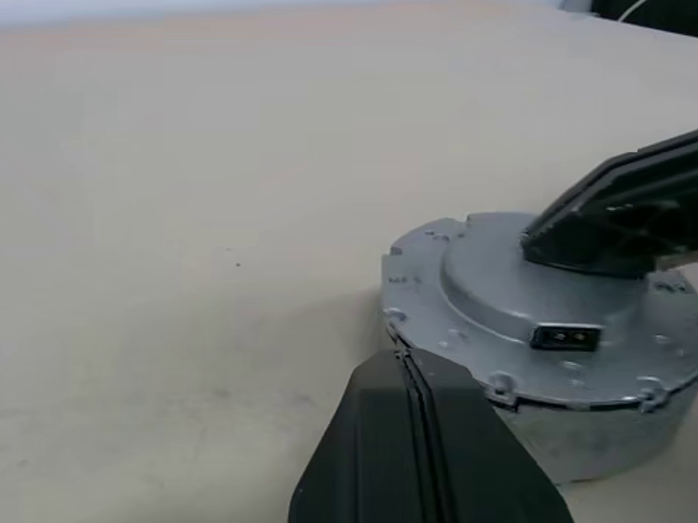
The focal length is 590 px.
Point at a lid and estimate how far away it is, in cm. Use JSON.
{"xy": [552, 333], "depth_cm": 14.3}
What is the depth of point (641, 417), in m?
0.140
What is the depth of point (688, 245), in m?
0.144
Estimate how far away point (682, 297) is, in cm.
16.8
